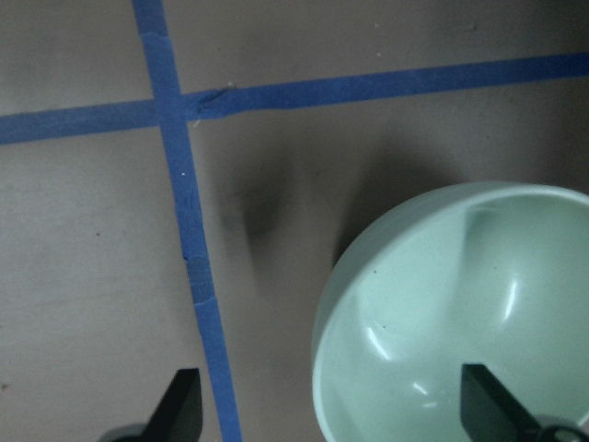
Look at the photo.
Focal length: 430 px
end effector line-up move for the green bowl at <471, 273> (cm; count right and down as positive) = +7.1, -2.8
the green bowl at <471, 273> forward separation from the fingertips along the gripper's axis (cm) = 4.7
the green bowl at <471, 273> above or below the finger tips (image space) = above
